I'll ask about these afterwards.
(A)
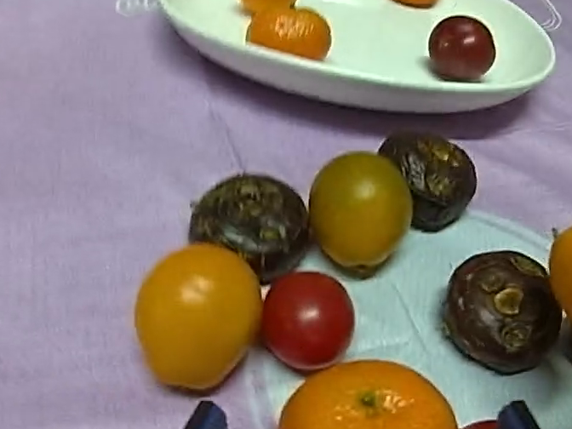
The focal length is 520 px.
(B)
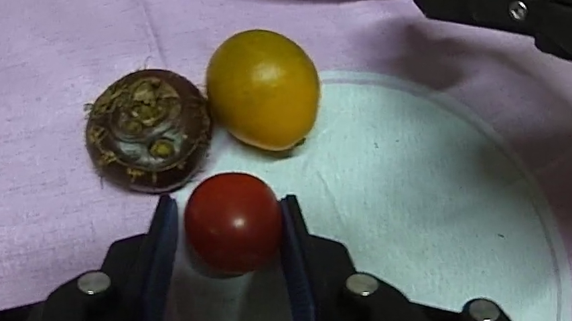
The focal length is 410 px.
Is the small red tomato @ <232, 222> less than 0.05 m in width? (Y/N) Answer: Y.
